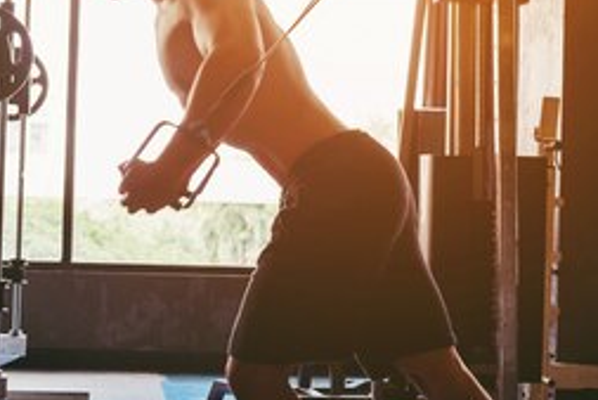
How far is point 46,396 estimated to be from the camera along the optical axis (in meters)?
4.93

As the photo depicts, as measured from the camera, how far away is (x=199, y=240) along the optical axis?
20.1ft

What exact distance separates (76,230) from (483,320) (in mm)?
2765

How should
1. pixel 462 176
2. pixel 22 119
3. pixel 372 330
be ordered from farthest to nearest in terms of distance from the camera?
pixel 22 119, pixel 462 176, pixel 372 330

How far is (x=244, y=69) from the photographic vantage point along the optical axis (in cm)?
215

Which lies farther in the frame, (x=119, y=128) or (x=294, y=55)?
(x=119, y=128)

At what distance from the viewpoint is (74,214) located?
5.92 metres

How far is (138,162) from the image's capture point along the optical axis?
2.16m

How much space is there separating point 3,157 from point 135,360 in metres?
1.97

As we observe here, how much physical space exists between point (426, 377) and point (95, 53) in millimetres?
3944

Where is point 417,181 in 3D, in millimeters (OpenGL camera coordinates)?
(339, 56, -3720)

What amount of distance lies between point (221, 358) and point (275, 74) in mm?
3886

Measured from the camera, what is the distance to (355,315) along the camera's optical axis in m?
2.26

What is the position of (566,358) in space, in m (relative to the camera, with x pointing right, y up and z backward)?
(0.93, -0.55, -4.60)

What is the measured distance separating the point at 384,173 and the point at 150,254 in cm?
389

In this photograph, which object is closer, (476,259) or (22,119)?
(476,259)

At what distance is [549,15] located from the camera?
477 cm

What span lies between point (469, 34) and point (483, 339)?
0.87 metres

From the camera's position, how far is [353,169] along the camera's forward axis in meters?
2.25

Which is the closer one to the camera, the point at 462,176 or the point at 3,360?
the point at 462,176

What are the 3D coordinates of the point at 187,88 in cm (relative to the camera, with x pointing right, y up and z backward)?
(-21, 21, -238)

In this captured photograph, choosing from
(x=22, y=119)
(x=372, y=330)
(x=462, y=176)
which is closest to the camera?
(x=372, y=330)

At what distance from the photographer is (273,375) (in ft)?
7.26
